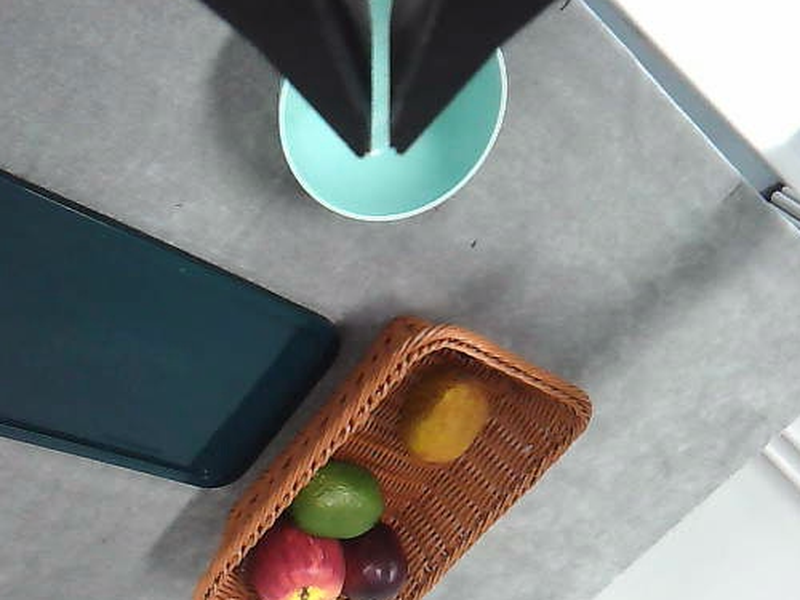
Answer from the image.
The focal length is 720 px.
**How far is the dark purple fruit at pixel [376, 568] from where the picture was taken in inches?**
Seen from the camera, the dark purple fruit at pixel [376, 568] lies at a depth of 21.8 inches.

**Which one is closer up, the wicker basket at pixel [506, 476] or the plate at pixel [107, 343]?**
Between the wicker basket at pixel [506, 476] and the plate at pixel [107, 343], the one more in the foreground is the plate.

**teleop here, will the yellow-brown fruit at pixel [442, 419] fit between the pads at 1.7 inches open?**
no

